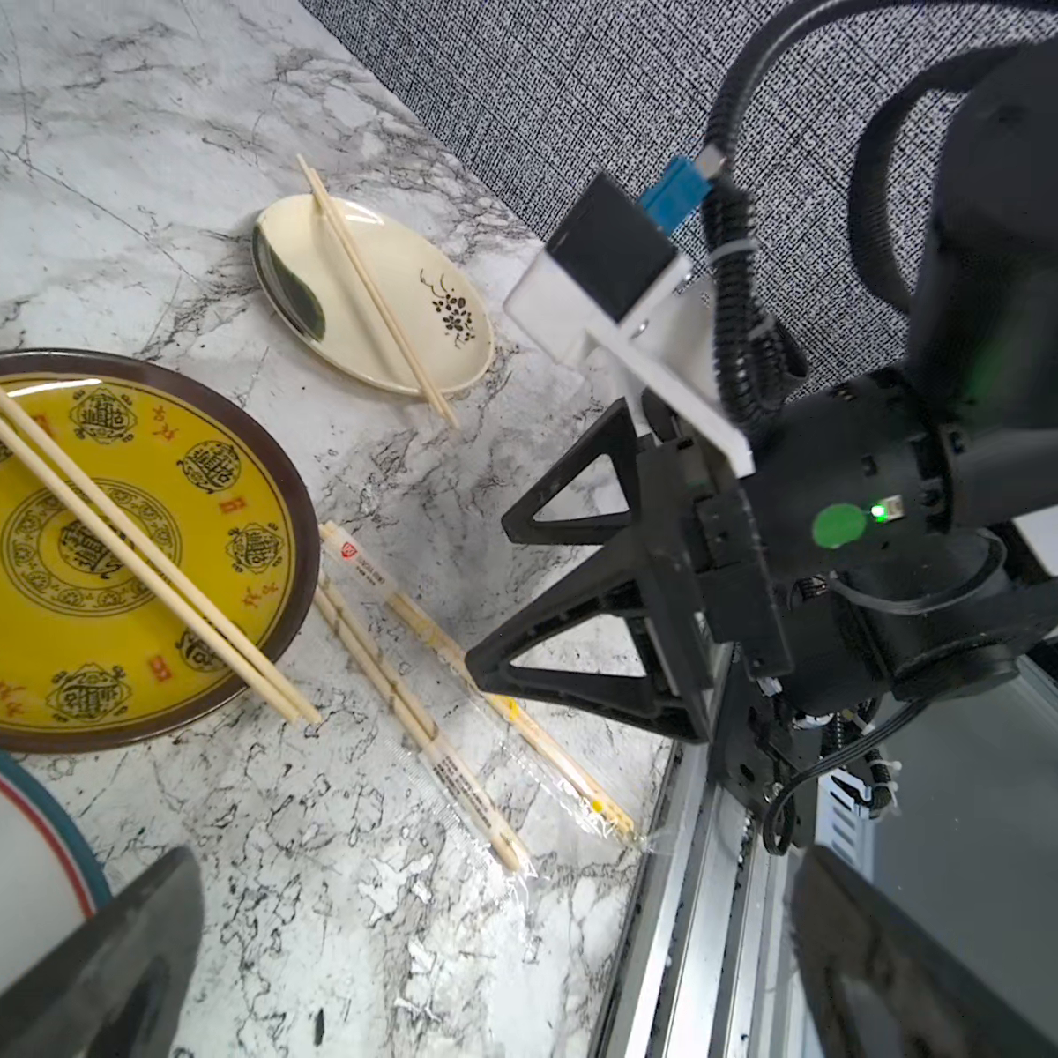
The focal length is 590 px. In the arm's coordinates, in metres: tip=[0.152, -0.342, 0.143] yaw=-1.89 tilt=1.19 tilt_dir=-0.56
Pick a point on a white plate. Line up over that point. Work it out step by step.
White plate: at (304, 270)
Spot straight below the gripper: (278, 945)
Error right in the image: about -0.051 m (measured parallel to the ground, though from here the point appears right of the landing spot)
Error up in the image: about 0.305 m
Image right, in the arm's axes = (cos(yaw), sin(yaw)) = (cos(-1.89), sin(-1.89)) = (-0.314, -0.949)
Image up, in the arm's axes = (-sin(yaw), cos(yaw)) = (0.949, -0.314)
Move = error right * image right + error up * image up = -0.051 * (-0.314, -0.949) + 0.305 * (0.949, -0.314) = (0.305, -0.047) m
Target = tip + move = (0.152, -0.342) + (0.305, -0.047) = (0.457, -0.389) m
Distance to move = sqrt(0.305^2 + (-0.047)^2) = 0.309 m
Already lined up (within 0.02 m)? 0.309 >= 0.02, so no
